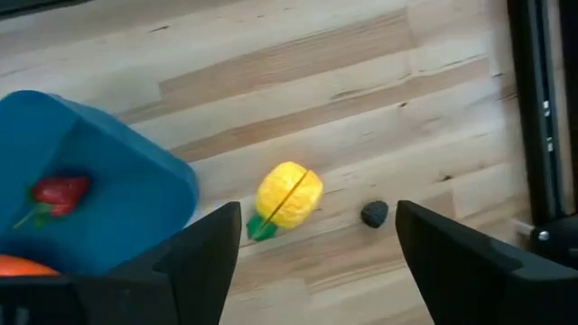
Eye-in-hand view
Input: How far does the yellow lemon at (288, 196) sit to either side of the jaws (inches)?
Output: left 0.6 inches
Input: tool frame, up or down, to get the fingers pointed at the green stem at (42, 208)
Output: down
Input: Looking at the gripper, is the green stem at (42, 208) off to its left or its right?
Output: left
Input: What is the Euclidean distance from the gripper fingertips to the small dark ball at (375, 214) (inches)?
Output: approx. 6.9 inches
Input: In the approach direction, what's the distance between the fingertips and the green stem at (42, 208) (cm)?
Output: approx. 8.9 centimeters
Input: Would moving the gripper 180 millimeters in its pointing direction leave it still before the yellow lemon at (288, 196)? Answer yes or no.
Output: no
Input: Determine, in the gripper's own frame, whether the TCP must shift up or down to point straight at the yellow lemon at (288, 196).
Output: down
